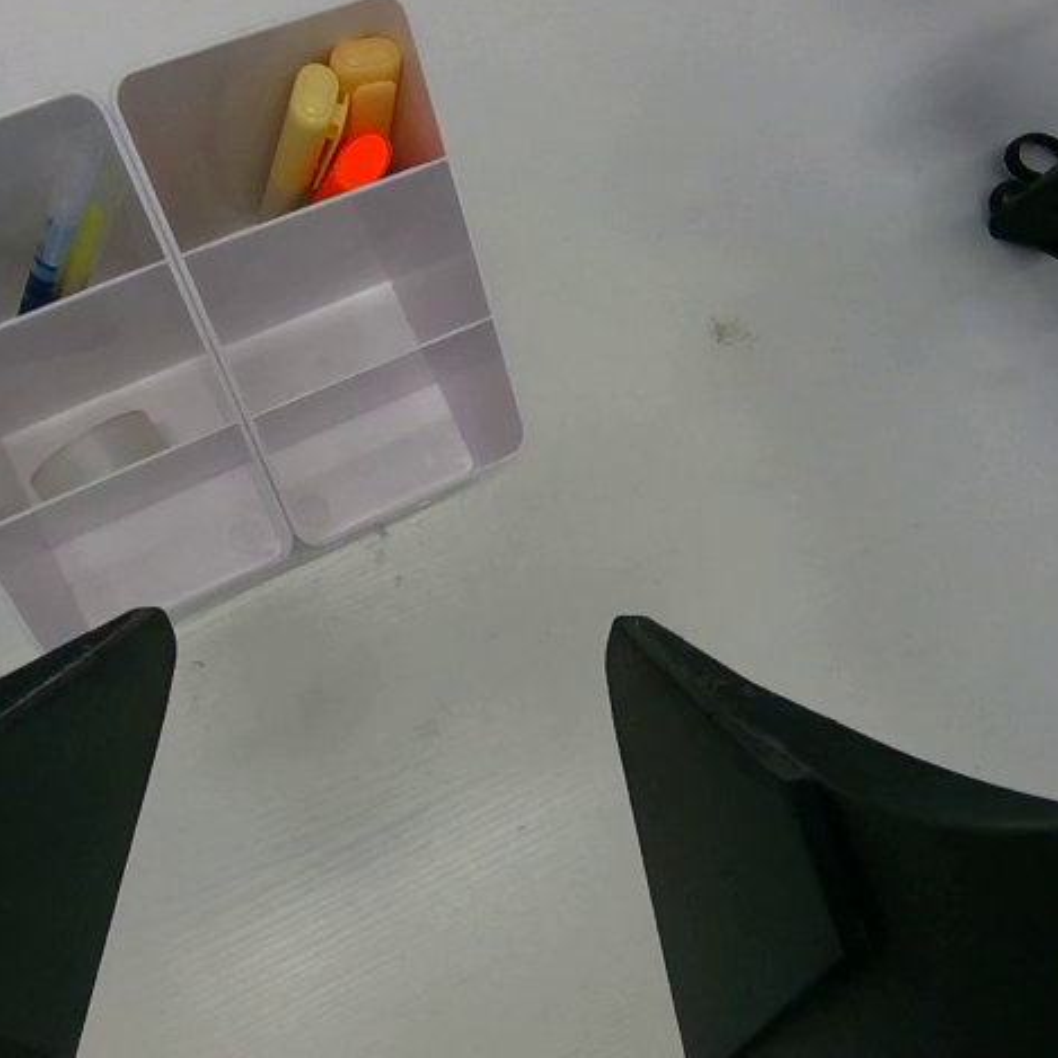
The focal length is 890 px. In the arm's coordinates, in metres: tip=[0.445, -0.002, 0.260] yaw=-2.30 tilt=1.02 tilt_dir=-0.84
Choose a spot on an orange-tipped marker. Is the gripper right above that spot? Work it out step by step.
Orange-tipped marker: at (364, 161)
Going straight down, the gripper lands at: (313, 638)
Offset right in the image ≈ 0.008 m
Offset up in the image ≈ 0.156 m
Image right, in the arm's axes = (cos(yaw), sin(yaw)) = (cos(-2.30), sin(-2.30)) = (-0.666, -0.746)
Image up, in the arm's axes = (-sin(yaw), cos(yaw)) = (0.746, -0.666)
Move = offset right × image right + offset up × image up = 0.008 × (-0.666, -0.746) + 0.156 × (0.746, -0.666) = (0.111, -0.110) m
Goal = tip + move = (0.445, -0.002) + (0.111, -0.110) = (0.556, -0.112) m
Distance to move = √(0.111² + (-0.110)²) = 0.156 m
Lined up (within 0.02 m)? 0.156 ≥ 0.02, so no
